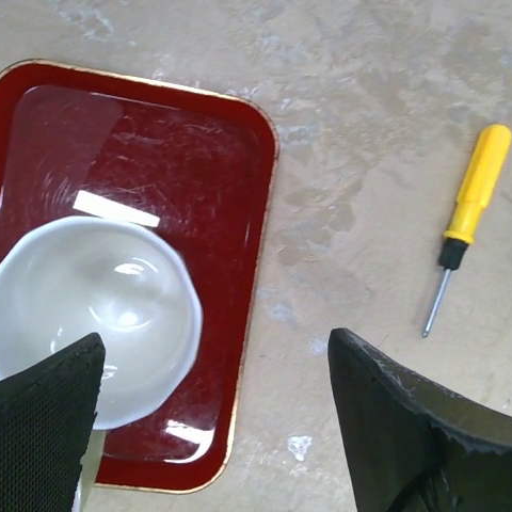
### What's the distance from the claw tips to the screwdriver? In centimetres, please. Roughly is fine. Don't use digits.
twenty-two centimetres

